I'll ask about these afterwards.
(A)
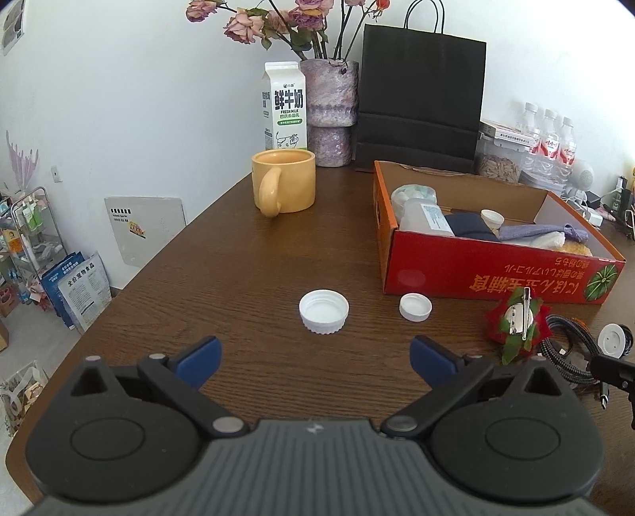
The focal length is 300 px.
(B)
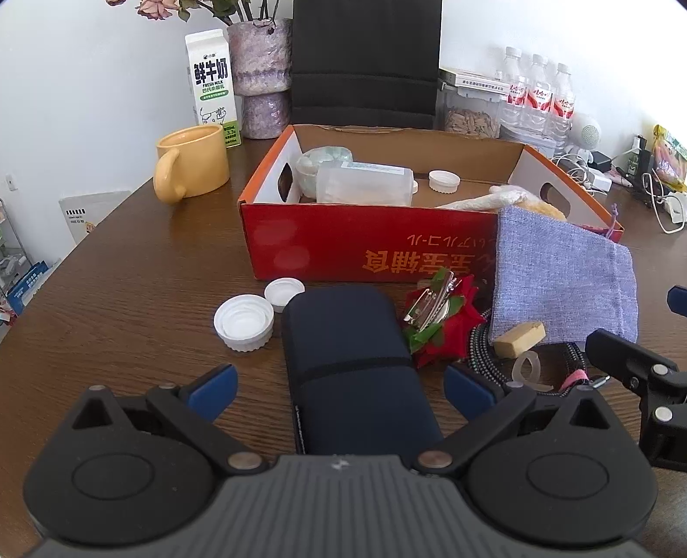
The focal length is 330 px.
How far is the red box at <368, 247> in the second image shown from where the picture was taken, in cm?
approximately 23.3 cm
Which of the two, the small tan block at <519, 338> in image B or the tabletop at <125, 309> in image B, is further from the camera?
the tabletop
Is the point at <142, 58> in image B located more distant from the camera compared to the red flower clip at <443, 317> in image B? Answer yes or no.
yes
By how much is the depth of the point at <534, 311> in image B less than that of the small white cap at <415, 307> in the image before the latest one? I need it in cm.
5.4 cm
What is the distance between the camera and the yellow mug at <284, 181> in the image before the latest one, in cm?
approximately 39.9 cm
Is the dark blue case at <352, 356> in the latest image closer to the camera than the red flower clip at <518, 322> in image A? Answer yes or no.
yes
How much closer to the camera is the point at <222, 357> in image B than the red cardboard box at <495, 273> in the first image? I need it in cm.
4.6 cm
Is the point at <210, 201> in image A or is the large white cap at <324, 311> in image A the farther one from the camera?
the point at <210, 201> in image A
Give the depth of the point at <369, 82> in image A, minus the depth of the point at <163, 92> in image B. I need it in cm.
-10.3 cm
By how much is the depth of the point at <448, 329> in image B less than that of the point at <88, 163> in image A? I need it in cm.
71.4 cm
